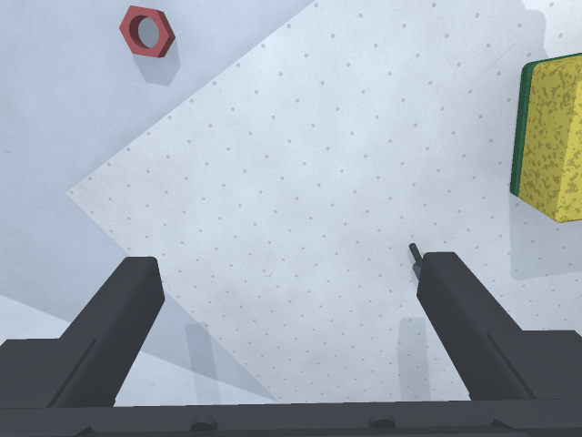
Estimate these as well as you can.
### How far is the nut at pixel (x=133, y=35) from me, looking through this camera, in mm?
131

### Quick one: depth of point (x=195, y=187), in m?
0.162

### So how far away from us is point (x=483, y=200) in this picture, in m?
0.165

